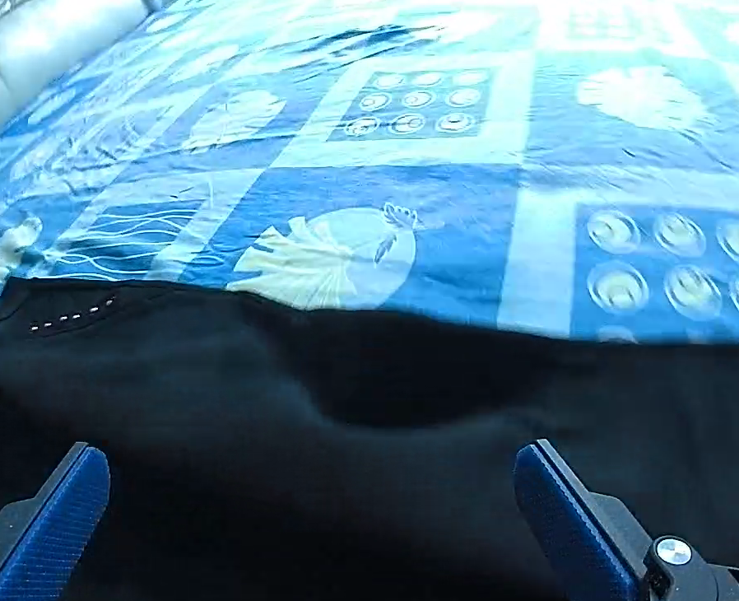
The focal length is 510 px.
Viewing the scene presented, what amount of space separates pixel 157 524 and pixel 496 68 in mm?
508

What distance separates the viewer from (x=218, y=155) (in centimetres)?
47.7

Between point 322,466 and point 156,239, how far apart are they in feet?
0.950

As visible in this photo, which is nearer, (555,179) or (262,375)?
(262,375)

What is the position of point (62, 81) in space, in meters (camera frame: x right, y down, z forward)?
(-0.792, -0.592, 1.052)

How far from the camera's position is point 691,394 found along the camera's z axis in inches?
7.72

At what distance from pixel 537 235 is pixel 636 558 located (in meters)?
0.252

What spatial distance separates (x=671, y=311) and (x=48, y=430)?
1.116 feet

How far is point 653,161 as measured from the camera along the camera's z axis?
324 mm

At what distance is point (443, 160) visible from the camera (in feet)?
1.238

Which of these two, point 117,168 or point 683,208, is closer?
point 683,208

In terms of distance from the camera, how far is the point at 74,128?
28.92 inches

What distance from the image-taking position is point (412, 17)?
675 millimetres

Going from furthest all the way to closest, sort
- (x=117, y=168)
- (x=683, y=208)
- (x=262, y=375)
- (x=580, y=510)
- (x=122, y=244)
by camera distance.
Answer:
(x=117, y=168)
(x=122, y=244)
(x=683, y=208)
(x=262, y=375)
(x=580, y=510)

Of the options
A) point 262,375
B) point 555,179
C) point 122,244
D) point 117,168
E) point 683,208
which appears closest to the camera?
point 262,375

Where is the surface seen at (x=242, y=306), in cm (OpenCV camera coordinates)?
(-7.6, 0.4, 29.3)

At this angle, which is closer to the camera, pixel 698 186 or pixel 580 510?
pixel 580 510

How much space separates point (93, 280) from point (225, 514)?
0.819 feet

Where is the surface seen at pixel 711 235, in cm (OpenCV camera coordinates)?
(21.9, -4.1, 26.4)

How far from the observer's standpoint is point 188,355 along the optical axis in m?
0.257

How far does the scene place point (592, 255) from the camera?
277 mm

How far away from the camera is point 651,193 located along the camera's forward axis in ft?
0.992

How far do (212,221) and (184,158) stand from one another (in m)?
0.155
